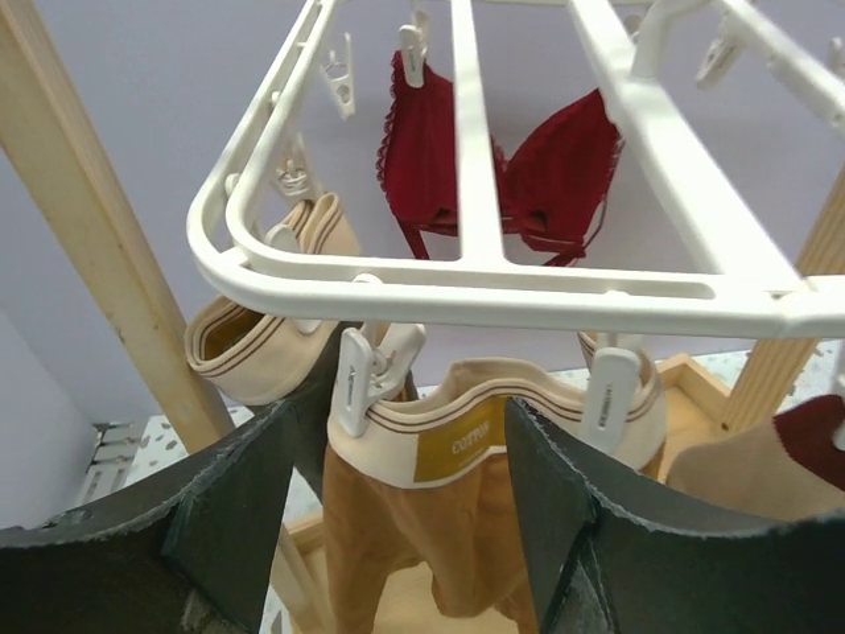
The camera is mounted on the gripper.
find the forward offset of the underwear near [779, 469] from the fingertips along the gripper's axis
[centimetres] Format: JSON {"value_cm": 1.1}
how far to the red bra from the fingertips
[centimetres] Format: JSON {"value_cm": 35.9}
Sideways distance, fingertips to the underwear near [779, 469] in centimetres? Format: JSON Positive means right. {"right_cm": 15.0}
